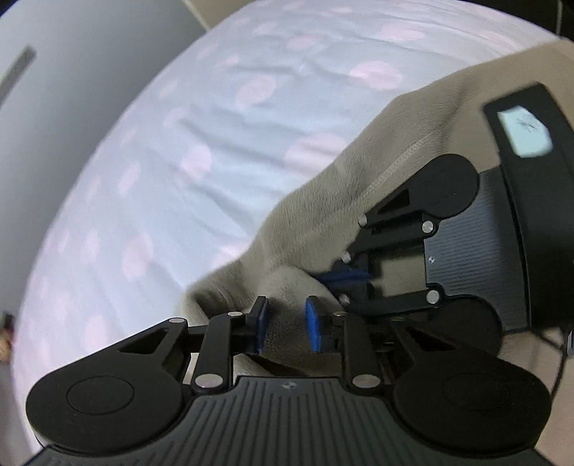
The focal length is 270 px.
Query: Can you tell if pixel column 439, row 207 is closer to the camera than pixel column 321, row 162? True or false?
Result: true
Query: How far off is the bed sheet at column 172, row 151 from whoever took this picture in inches?
Result: 14.6
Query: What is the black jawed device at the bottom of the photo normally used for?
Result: It is a gripper, used for grasping and holding objects.
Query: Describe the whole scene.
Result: A black gripper is closed on or very near a bunched piece of beige-grey fabric. Another dark mechanical device with jointed parts reaches in from the right. Beneath the fabric lies a light cloth with a soft pink spotted pattern, and the upper left is a blurry greyish area.
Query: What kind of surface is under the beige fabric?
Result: A pale cloth with pink spots
